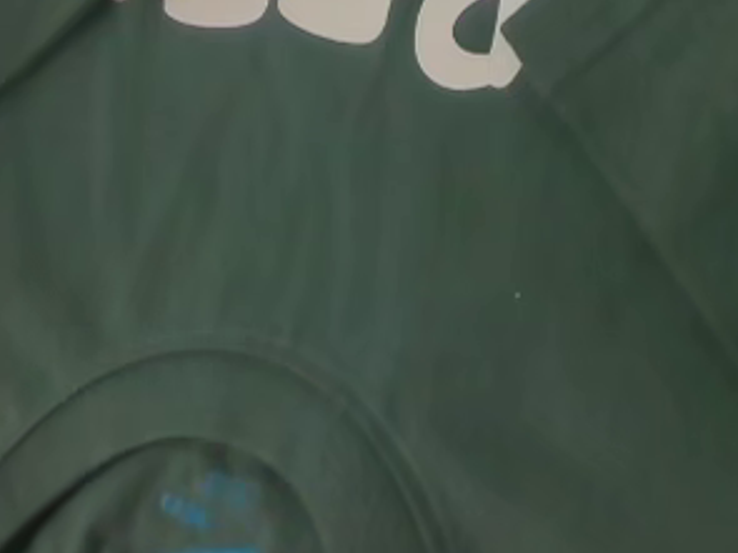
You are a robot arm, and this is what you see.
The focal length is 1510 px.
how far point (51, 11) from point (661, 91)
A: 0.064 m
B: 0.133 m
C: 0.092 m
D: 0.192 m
D

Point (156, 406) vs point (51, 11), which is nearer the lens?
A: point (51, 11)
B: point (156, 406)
B

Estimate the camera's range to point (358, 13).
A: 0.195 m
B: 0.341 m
B

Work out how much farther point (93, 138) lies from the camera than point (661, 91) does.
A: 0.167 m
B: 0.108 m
B

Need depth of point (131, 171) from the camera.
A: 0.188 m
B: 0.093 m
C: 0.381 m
C

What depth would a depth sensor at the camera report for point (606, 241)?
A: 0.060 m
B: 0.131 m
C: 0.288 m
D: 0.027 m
C

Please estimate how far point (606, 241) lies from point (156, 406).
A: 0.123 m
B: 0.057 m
A

